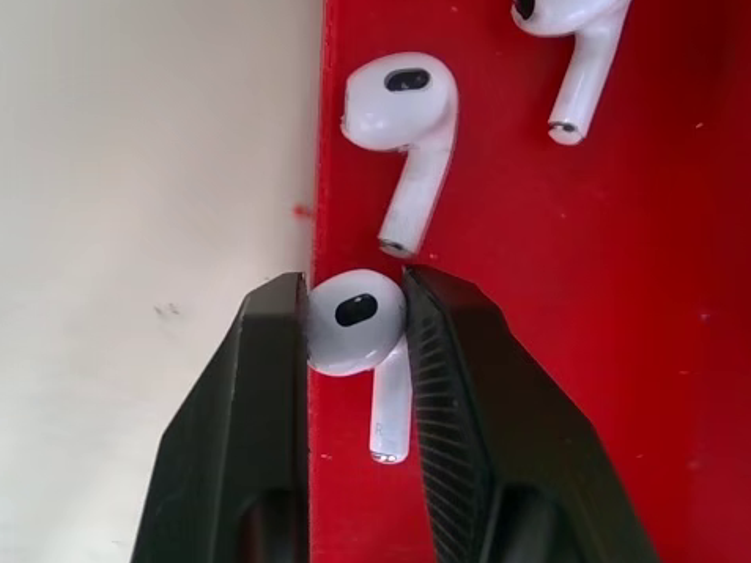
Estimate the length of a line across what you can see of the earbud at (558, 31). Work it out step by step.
True size ≈ 1.9 cm
Endpoints: (512, 16), (616, 50)
Size in pixels = √((616 − 512)² + (50 − 16)²) = 109 px
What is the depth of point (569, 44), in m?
0.11
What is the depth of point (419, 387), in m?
0.09
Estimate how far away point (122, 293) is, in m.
0.12
